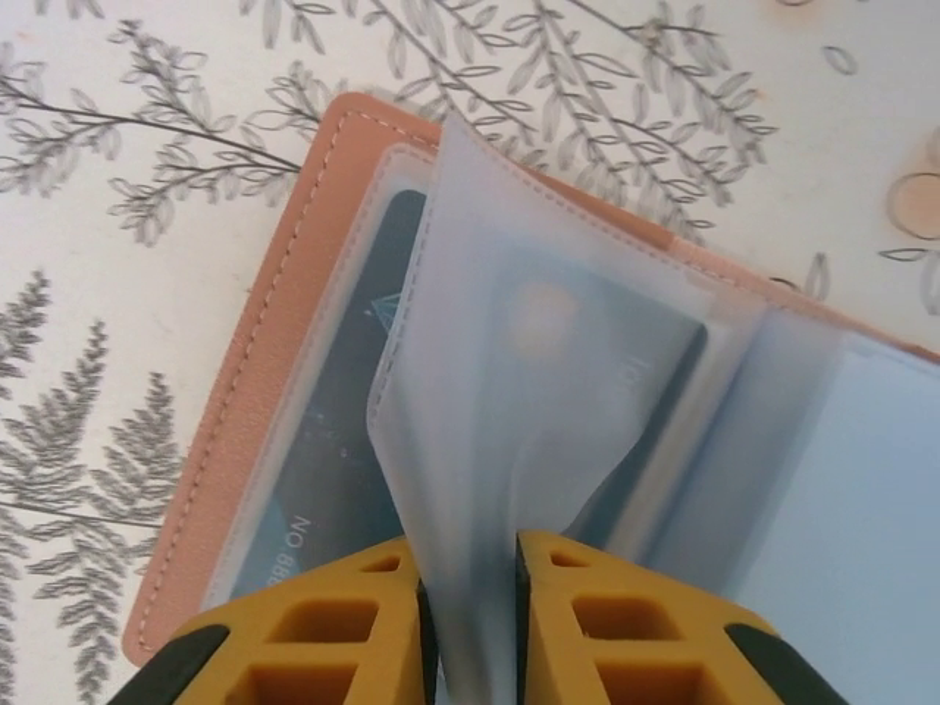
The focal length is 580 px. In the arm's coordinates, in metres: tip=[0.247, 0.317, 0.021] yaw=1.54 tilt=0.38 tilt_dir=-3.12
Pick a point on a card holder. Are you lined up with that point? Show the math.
Card holder: at (360, 128)
Where the gripper would land: (475, 562)
Offset right in the image ≈ -0.019 m
Offset up in the image ≈ 0.070 m
Image right, in the arm's axes = (cos(yaw), sin(yaw)) = (cos(1.54), sin(1.54)) = (0.031, 1.000)
Image up, in the arm's axes = (-sin(yaw), cos(yaw)) = (-1.000, 0.031)
Move = offset right * image right + offset up * image up = -0.019 * (0.031, 1.000) + 0.070 * (-1.000, 0.031) = (-0.071, -0.017) m
New position = tip + move = (0.247, 0.317) + (-0.071, -0.017) = (0.176, 0.300) m
Distance to move = sqrt((-0.071)^2 + (-0.017)^2) = 0.073 m
Lined up (within 0.02 m)? 0.073 >= 0.02, so no
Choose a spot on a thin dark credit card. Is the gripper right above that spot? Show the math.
Thin dark credit card: at (331, 510)
Where the gripper would land: (475, 562)
Offset right in the image ≈ -0.025 m
Offset up in the image ≈ 0.005 m
Image right, in the arm's axes = (cos(yaw), sin(yaw)) = (cos(1.54), sin(1.54)) = (0.031, 1.000)
Image up, in the arm's axes = (-sin(yaw), cos(yaw)) = (-1.000, 0.031)
Move = offset right * image right + offset up * image up = -0.025 * (0.031, 1.000) + 0.005 * (-1.000, 0.031) = (-0.006, -0.025) m
New position = tip + move = (0.247, 0.317) + (-0.006, -0.025) = (0.241, 0.292) m
Distance to move = sqrt((-0.006)^2 + (-0.025)^2) = 0.026 m
Lined up (within 0.02 m)? 0.026 >= 0.02, so no
